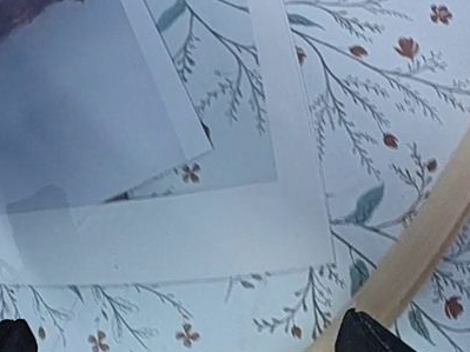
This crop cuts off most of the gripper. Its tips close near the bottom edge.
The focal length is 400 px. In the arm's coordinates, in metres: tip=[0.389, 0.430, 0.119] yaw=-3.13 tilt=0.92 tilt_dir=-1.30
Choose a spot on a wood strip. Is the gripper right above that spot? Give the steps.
Wood strip: pixel (406, 266)
Where the gripper would land: (252, 326)
Offset right in the picture ≈ 0.077 m
Offset up in the picture ≈ 0.019 m
Picture right, in the arm's axes = (cos(yaw), sin(yaw)) = (cos(-3.13), sin(-3.13)) = (-1.000, -0.012)
Picture up, in the arm's axes = (-sin(yaw), cos(yaw)) = (0.012, -1.000)
Move = offset right × picture right + offset up × picture up = 0.077 × (-1.000, -0.012) + 0.019 × (0.012, -1.000) = (-0.077, -0.020) m
Target = tip + move = (0.389, 0.430) + (-0.077, -0.020) = (0.312, 0.410) m
Length of the move = √((-0.077)² + (-0.020)²) = 0.080 m
Lined up (within 0.02 m)? 0.080 ≥ 0.02, so no
